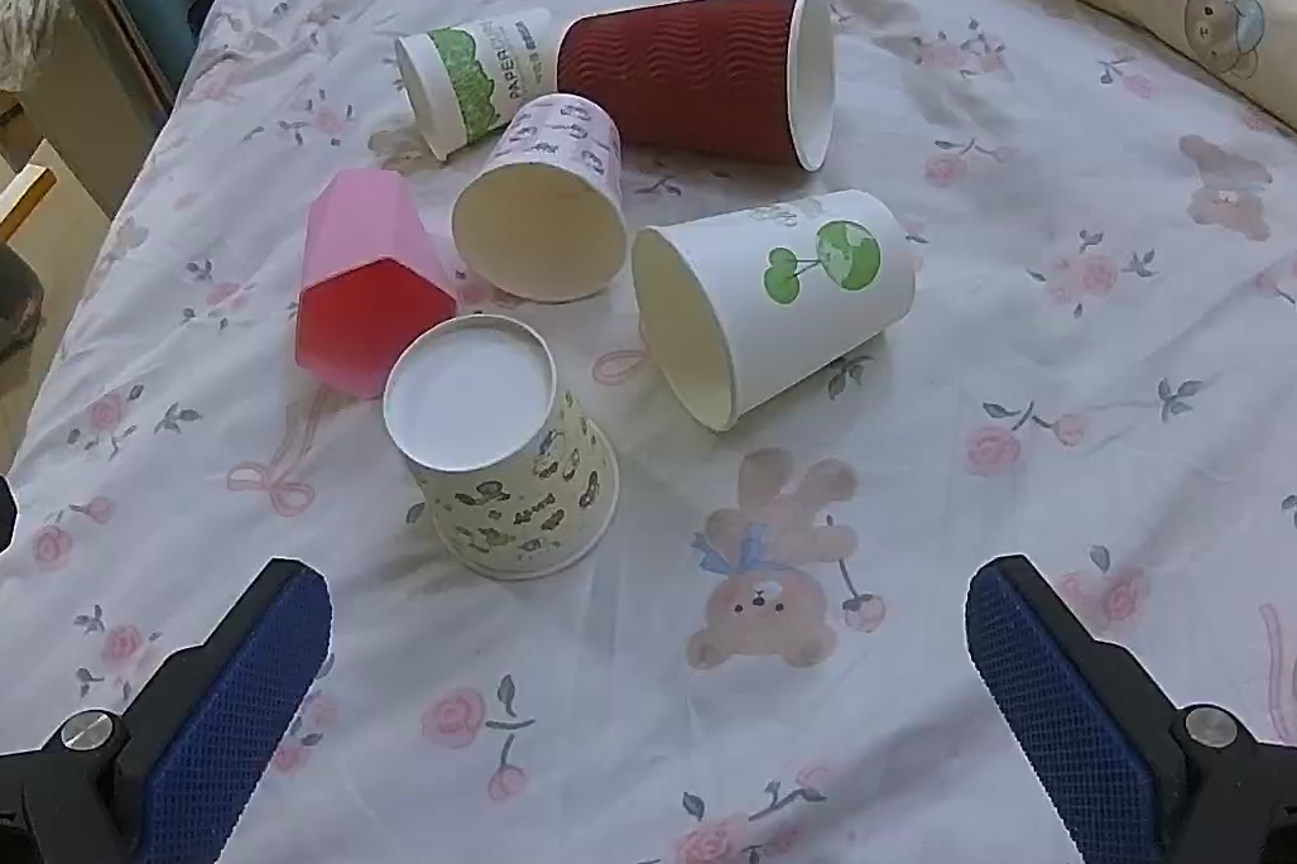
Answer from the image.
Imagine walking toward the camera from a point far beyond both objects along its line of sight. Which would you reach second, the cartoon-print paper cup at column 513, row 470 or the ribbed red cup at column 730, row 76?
the cartoon-print paper cup
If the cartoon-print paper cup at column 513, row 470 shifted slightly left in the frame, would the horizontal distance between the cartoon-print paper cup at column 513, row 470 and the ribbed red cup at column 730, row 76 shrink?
no
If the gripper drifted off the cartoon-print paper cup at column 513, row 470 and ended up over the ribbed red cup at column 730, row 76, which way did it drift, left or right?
right
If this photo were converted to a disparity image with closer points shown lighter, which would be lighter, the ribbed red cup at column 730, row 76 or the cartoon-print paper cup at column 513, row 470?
the cartoon-print paper cup
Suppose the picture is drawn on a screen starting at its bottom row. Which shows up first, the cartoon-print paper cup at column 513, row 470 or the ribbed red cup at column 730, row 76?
the cartoon-print paper cup
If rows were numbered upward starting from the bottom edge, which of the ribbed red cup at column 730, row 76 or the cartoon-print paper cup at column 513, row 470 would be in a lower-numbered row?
the cartoon-print paper cup
